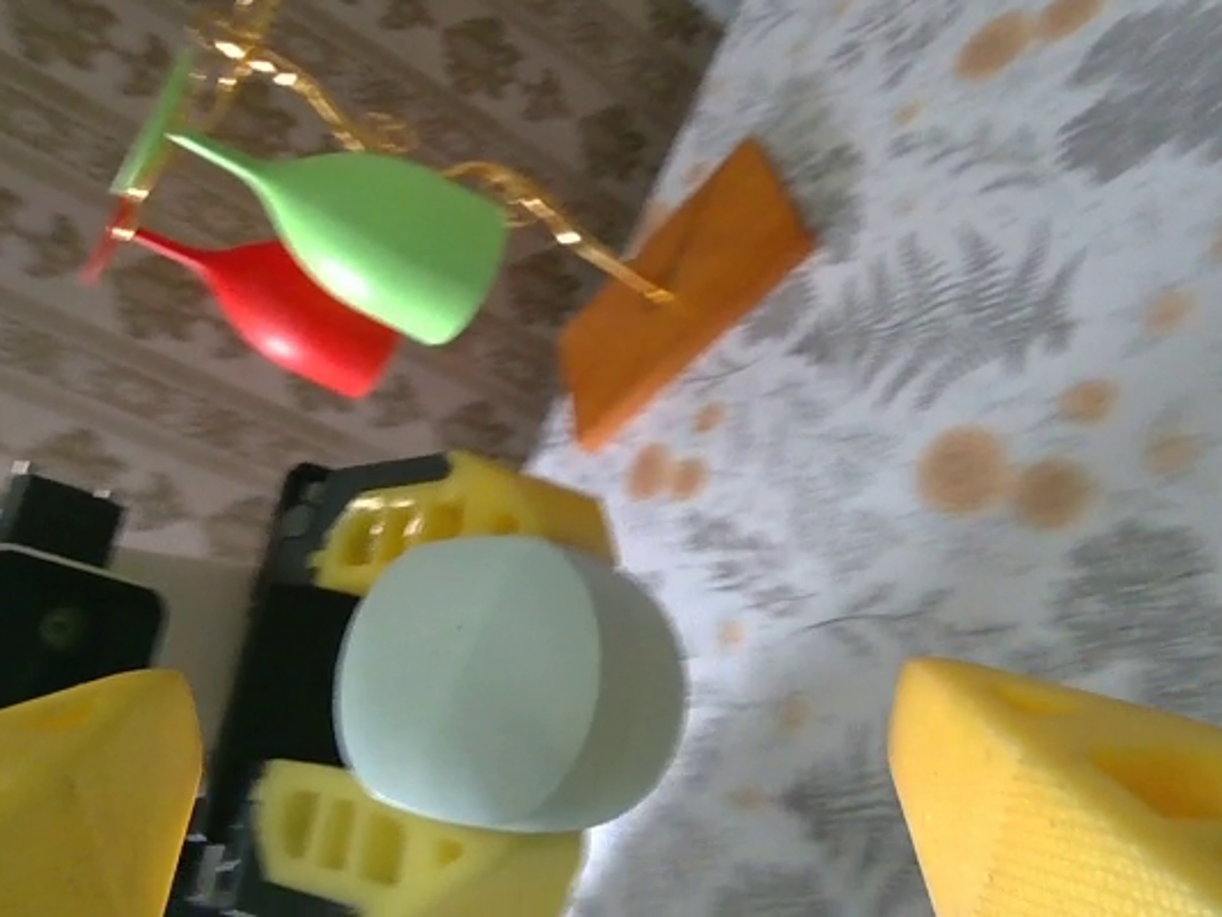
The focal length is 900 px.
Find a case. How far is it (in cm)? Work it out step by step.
Pixel: (507, 679)
Edges: (496, 831), (525, 536)
Size in the image = √((525 − 496)² + (831 − 536)²) = 296 px
Actual size ≈ 4.1 cm
Depth = focal length × actual size / size in the image = 900 × 4.1 / 296 = 12.5 cm
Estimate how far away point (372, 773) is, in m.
0.137
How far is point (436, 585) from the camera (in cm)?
14.3
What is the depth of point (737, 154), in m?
0.602
